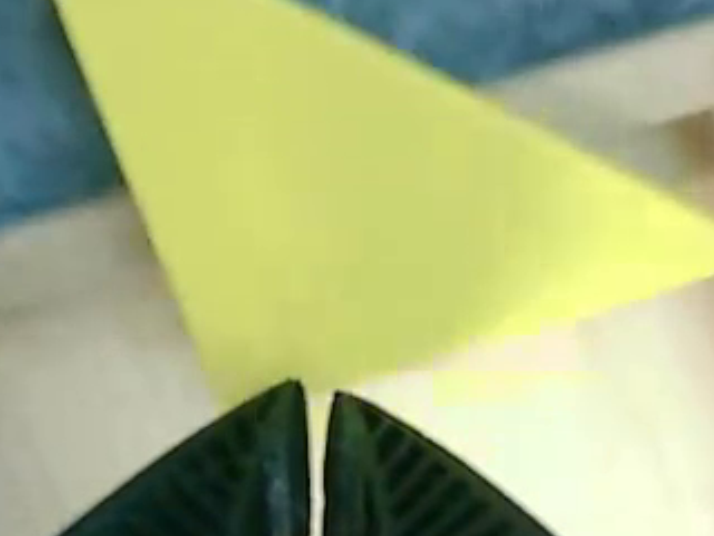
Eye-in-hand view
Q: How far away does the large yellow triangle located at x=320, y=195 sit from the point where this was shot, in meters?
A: approx. 0.127 meters
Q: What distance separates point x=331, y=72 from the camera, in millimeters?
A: approx. 122 millimeters
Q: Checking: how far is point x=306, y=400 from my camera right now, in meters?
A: approx. 0.125 meters
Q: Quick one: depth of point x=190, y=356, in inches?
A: approx. 5.6 inches
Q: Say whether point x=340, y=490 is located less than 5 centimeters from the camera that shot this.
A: no
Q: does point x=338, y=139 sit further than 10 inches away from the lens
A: no
